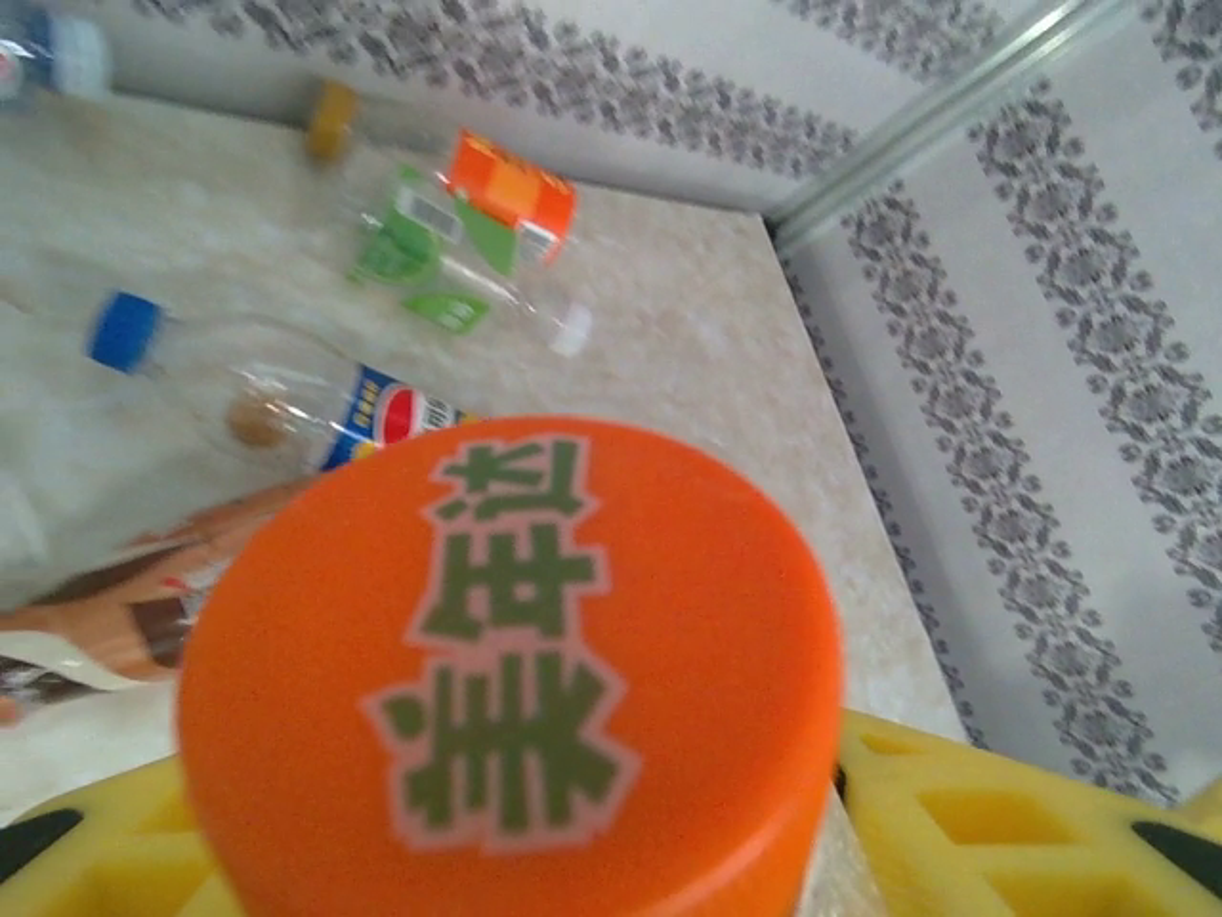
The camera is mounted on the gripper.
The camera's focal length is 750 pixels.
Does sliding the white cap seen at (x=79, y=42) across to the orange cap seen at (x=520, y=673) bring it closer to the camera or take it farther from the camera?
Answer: closer
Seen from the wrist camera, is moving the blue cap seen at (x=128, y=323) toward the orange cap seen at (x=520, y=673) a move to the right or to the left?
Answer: right
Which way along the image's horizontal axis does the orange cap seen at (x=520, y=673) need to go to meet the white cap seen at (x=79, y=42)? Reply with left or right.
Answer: left
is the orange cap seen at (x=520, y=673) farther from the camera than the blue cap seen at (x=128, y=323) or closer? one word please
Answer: closer
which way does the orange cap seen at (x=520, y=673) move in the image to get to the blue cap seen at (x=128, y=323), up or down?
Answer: up
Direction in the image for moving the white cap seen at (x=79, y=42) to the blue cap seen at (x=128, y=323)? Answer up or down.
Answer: down
